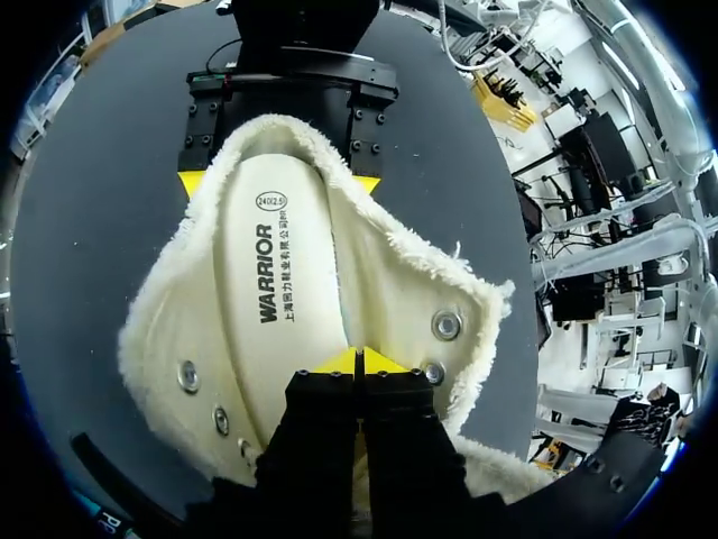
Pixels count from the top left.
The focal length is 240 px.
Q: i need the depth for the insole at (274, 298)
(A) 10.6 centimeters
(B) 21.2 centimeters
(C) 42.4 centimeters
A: A
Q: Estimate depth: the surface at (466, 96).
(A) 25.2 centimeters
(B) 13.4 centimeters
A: A
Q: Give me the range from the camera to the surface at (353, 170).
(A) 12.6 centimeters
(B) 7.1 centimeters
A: A
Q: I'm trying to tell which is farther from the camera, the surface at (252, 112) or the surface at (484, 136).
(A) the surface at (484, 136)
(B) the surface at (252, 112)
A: A
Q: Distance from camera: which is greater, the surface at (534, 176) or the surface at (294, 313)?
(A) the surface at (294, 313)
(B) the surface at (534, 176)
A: B
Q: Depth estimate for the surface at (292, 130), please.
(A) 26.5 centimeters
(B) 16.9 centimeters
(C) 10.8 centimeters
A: C
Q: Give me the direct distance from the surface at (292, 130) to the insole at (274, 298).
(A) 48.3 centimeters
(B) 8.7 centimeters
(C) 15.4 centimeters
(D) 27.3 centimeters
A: B
